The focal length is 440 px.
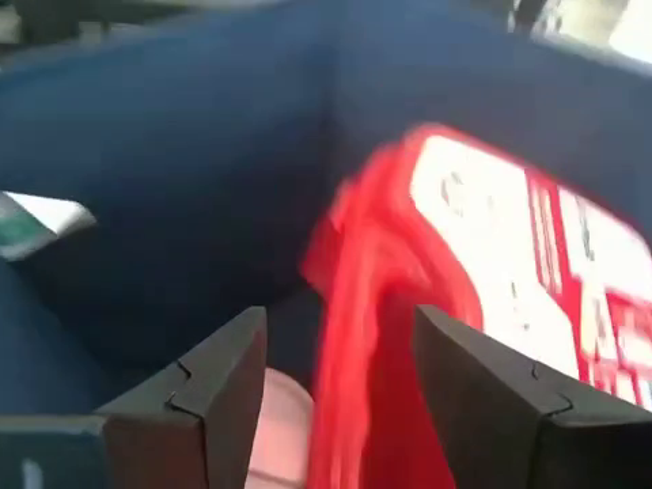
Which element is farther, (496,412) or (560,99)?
(560,99)

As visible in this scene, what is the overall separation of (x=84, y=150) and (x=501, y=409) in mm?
221

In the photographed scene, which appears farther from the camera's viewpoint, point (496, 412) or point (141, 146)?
point (141, 146)

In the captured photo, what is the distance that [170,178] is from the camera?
255 mm

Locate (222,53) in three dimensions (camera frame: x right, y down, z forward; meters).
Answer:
(-0.059, -0.108, 0.246)

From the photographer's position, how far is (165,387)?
0.064 m

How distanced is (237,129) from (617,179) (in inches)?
8.25

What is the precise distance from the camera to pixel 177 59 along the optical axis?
0.757 feet

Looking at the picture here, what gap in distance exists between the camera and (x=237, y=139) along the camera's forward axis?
0.276 metres

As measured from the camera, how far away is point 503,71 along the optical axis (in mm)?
253

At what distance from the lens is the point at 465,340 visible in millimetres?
85

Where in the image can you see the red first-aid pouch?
(500, 272)

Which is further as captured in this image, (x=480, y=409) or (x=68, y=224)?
(x=68, y=224)

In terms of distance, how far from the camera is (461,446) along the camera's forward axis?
0.270 feet

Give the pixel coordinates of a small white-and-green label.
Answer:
(25, 220)

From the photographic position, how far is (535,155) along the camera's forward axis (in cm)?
24.9

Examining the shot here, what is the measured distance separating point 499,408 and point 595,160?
0.209 m

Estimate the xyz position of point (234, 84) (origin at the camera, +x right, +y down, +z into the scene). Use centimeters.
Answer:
(-5.4, -9.4, 25.9)

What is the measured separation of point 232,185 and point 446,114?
14.1cm
